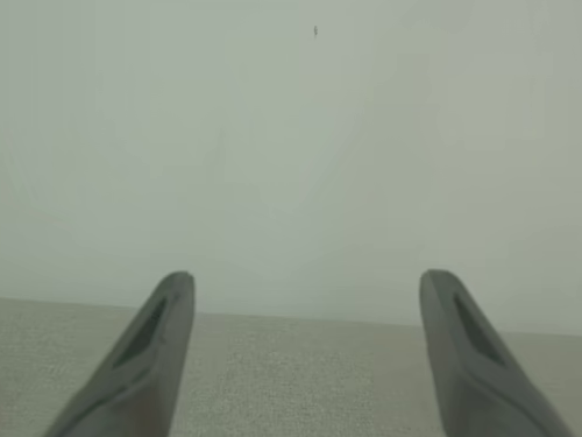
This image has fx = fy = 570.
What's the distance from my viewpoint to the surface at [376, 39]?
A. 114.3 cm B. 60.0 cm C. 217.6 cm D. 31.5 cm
B
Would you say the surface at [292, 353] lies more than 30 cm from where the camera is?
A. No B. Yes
B
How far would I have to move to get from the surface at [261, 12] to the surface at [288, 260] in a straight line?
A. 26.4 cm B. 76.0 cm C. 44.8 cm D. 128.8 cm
A
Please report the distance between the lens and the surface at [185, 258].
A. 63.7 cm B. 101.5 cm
A
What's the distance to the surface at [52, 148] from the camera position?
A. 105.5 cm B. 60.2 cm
B
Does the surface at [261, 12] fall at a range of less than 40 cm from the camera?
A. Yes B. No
B
